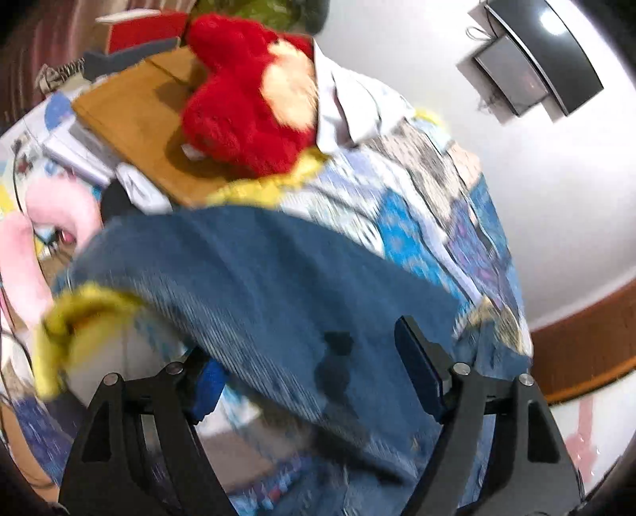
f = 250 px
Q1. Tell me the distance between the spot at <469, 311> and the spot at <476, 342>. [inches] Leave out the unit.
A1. 2.4

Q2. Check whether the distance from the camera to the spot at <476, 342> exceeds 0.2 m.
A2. Yes.

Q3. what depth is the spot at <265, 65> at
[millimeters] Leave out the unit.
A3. 223

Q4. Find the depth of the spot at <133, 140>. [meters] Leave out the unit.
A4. 0.208

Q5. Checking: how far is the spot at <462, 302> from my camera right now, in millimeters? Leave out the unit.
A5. 348

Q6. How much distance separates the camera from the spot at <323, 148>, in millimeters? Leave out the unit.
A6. 314

